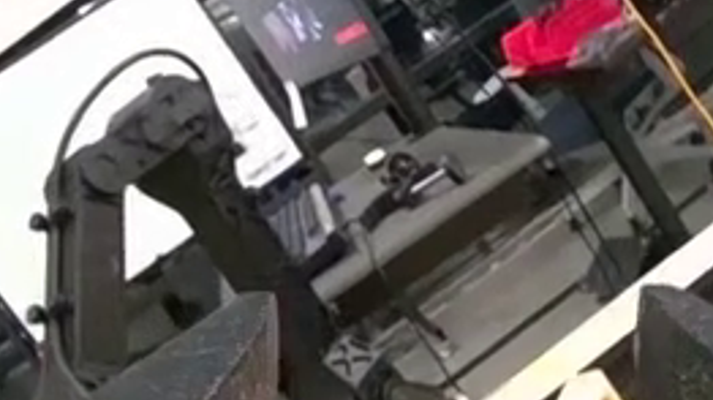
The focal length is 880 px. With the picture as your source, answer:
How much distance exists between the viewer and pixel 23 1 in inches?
135.24

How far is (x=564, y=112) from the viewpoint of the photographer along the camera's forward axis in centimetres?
349.1

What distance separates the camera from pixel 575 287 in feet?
10.395

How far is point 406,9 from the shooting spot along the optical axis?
3598mm

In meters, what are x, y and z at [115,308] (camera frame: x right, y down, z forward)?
(-0.150, 0.067, 0.554)

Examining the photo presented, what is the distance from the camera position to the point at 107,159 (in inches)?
23.18

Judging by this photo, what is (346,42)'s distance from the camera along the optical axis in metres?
1.113

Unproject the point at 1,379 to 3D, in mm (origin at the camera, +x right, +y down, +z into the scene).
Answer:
(-1427, 719, 3587)

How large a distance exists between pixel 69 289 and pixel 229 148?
0.548 ft

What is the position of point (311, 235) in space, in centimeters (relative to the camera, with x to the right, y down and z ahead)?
(-6.0, 4.7, 120.5)

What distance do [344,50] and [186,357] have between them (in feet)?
3.539

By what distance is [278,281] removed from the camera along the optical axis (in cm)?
65.8

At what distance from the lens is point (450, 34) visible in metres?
3.621

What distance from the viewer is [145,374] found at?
8.1 cm

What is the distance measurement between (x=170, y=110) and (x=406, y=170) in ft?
1.980

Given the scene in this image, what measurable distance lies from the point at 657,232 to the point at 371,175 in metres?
2.024

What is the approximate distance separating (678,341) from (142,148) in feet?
1.797
